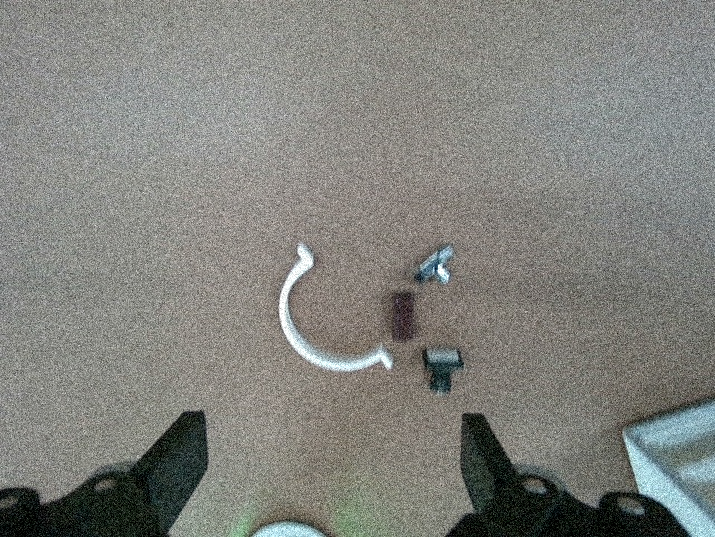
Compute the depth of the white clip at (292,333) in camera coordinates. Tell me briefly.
Close to 56.9 cm.
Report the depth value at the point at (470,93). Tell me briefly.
Looks like 50.5 cm.
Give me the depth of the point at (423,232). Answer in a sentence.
It's 54.9 cm away.
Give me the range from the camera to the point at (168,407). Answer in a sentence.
That's 62.4 cm.
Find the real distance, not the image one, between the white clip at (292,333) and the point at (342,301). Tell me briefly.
Best guess: 7.7 cm.
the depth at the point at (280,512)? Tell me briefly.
Looks like 67.0 cm.
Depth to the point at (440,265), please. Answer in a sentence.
I'd estimate 54.2 cm.
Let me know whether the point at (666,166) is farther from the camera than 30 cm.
yes
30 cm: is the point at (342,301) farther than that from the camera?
yes
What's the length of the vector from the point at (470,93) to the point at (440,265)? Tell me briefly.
Around 20.6 cm.
